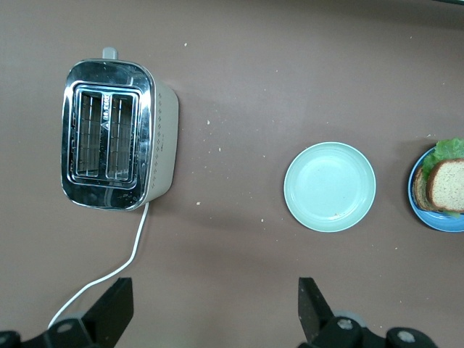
- If the arm is centered on the bread slice seen at x=445, y=183 and needs to be centered on the toaster seen at x=121, y=112, does it move left or right in the camera view?
A) left B) right
- A
- If I stand where the camera is, which way do I move my hand to go from the bread slice seen at x=445, y=183 to the toaster seen at x=121, y=112, right or left?
A) left B) right
- A
